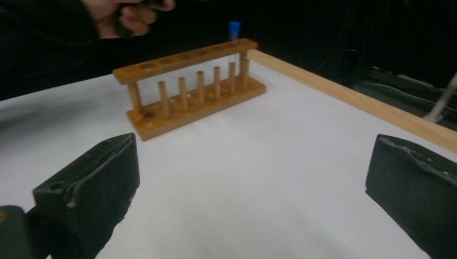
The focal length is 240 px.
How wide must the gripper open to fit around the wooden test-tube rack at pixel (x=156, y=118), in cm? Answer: 10.3 centimeters.
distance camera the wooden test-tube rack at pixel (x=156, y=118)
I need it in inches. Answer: 13.9 inches.
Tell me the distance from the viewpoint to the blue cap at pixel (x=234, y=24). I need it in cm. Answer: 37.7 centimeters.
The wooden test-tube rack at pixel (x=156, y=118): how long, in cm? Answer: 19.7 centimeters.
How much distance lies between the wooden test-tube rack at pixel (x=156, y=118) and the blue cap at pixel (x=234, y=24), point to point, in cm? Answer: 19.4 centimeters.
